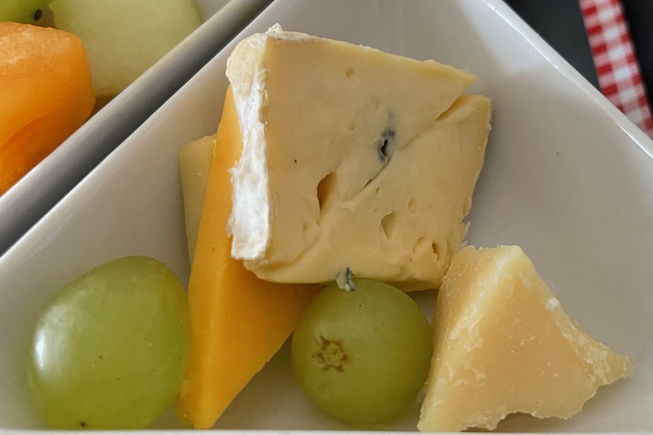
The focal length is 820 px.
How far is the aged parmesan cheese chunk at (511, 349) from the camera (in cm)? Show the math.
Opposite edges: (430, 363), (631, 363)
Real span ~ 2.5 cm
Span in the image = 631 - 430 = 201 px
Distance = focal length * real span / span in the image = 820 * 2.5 / 201 = 10.2 cm
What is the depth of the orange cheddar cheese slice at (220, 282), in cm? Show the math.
Opposite edges: (235, 104), (181, 418)
Real span ~ 4.3 cm
Span in the image = sqrt((235 - 181)**2 + (418 - 104)**2) = 319 px
Distance = focal length * real span / span in the image = 820 * 4.3 / 319 = 11.1 cm
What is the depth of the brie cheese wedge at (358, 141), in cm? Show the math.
Opposite edges: (277, 24), (277, 283)
Real span ~ 3.7 cm
Span in the image = 283 - 24 = 259 px
Distance = focal length * real span / span in the image = 820 * 3.7 / 259 = 11.7 cm
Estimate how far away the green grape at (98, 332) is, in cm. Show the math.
Opposite edges: (114, 260), (114, 430)
Real span ~ 2.1 cm
Span in the image = 430 - 260 = 170 px
Distance = focal length * real span / span in the image = 820 * 2.1 / 170 = 10.1 cm
